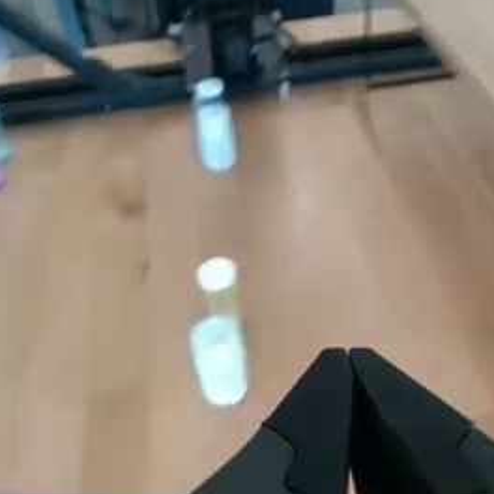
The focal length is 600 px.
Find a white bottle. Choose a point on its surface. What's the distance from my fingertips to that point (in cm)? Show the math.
Where the fingertips would meet: pixel (347, 372), depth ≈ 10.9 cm
White bottle: pixel (214, 120), depth ≈ 60.3 cm
Ahead = object depth - fingertip depth = 60.3 - 10.9 = 49.4 cm
Right of the fingertips ≈ -8.7 cm
Down from the fingertips ≈ -17.0 cm
Total distance = √(ahead² + right² + down²) = √(49.4² + (-8.7)² + (-17.0)²) = 53.0 cm
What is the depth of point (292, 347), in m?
0.460
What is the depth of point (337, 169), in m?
0.621
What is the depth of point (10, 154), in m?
0.677
